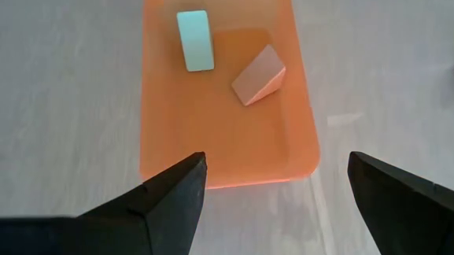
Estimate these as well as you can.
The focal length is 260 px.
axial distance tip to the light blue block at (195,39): 17 cm.
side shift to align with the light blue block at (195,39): 7 cm left.
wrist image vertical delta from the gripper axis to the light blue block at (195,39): 4 cm up.
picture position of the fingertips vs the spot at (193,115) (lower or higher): Lower.
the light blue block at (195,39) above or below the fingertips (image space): Above.
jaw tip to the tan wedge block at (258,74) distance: 15 cm.
